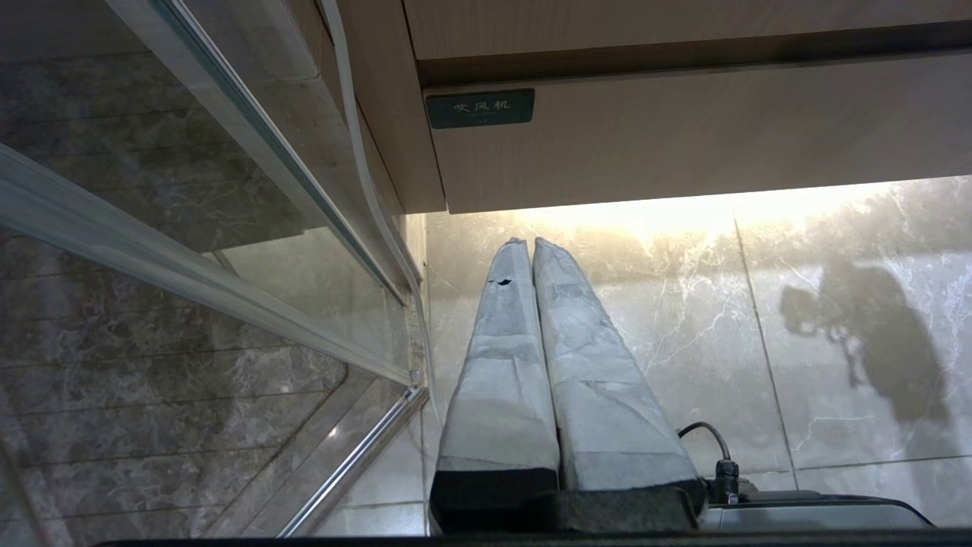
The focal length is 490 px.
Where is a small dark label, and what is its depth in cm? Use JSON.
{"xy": [480, 109], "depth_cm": 47.1}
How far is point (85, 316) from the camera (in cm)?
88.0
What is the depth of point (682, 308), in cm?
88.1
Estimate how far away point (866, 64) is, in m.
0.447
